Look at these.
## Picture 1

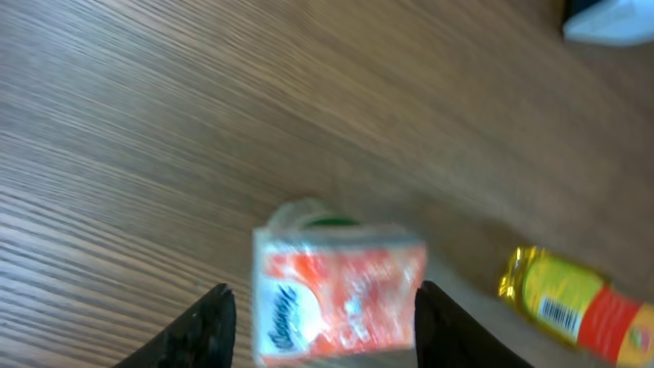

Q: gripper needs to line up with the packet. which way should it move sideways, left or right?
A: right
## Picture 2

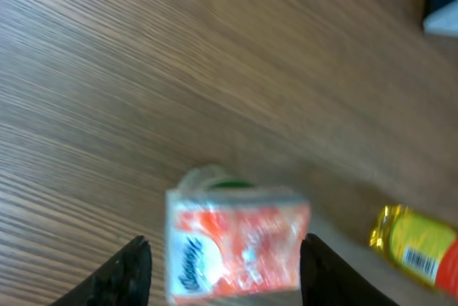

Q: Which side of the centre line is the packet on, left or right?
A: right
